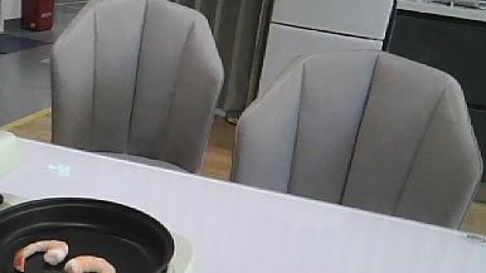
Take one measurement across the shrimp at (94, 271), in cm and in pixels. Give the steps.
Real span ≈ 4.1 cm
Endpoints: (64, 271), (115, 271)
Span in the image = 115 − 64 = 51 px
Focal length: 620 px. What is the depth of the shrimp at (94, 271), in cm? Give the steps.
Depth = focal length × real span ÷ span in the image = 620 × 4.1 ÷ 51 = 49.8 cm
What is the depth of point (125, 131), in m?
1.88
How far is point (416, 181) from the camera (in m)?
1.24
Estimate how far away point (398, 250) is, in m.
0.77
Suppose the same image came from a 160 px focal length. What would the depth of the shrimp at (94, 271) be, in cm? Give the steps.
Depth = focal length × real span ÷ span in the image = 160 × 4.1 ÷ 51 = 12.9 cm
